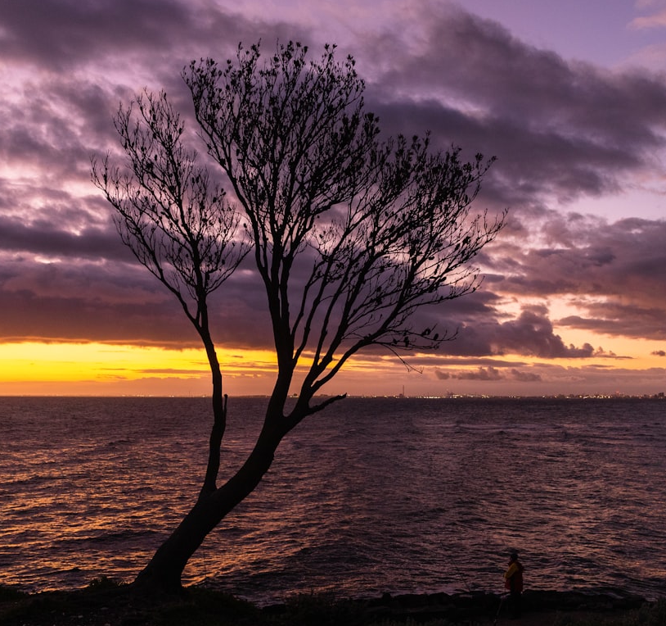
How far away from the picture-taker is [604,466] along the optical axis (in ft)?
237

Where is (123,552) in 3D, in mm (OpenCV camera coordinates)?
(-11319, 12931, 33160)

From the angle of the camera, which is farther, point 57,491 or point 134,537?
point 57,491

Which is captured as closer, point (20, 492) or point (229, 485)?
point (229, 485)

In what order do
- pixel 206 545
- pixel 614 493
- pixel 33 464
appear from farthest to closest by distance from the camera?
1. pixel 33 464
2. pixel 614 493
3. pixel 206 545

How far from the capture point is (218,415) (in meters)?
18.1

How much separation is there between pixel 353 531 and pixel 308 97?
28.3 metres

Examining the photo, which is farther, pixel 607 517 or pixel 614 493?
pixel 614 493

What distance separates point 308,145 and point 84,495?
150ft

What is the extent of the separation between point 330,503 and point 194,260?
3415 cm

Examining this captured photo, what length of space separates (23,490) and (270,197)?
163 feet

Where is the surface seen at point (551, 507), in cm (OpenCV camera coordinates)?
(1669, 1480, 4578)

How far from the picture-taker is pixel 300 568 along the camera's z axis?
1160 inches

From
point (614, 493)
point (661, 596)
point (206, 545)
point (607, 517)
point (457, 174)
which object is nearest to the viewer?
point (457, 174)

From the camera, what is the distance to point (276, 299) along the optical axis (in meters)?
17.1

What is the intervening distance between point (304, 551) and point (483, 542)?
34.0 feet

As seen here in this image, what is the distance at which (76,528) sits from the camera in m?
39.3

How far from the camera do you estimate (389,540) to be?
3499 centimetres

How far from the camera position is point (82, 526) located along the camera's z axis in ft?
130

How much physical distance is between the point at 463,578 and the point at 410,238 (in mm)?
18293

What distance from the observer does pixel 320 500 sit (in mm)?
48710

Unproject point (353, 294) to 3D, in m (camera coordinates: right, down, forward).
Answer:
(0.56, -0.50, 16.90)

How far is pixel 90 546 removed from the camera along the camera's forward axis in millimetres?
34799
